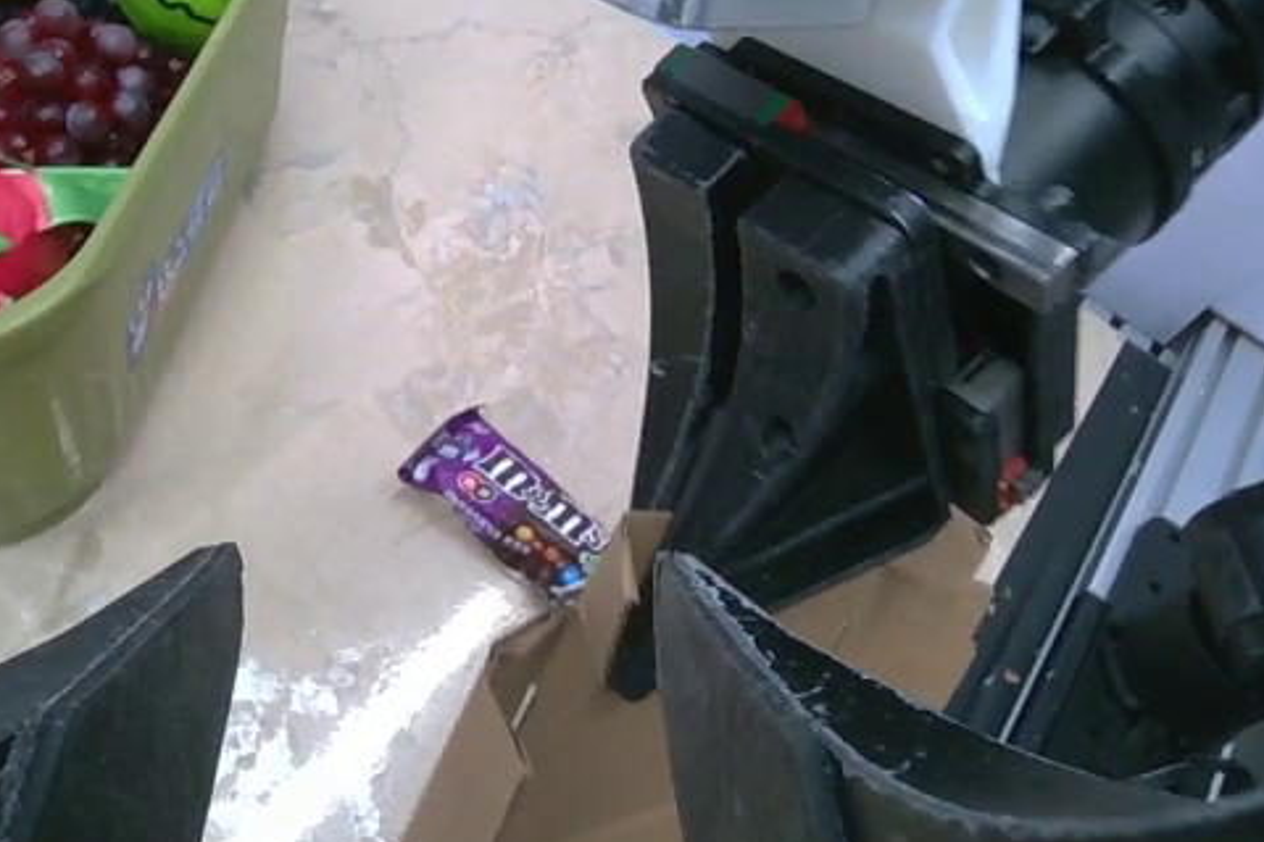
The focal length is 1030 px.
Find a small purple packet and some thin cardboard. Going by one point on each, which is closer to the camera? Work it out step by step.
Small purple packet: at (504, 498), depth ≈ 47.4 cm
Thin cardboard: at (504, 827), depth ≈ 19.7 cm
Depths: 19.7 < 47.4
Closer to the camera: thin cardboard
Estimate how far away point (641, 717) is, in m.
0.237
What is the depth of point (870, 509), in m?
0.212
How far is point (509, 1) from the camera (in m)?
0.730
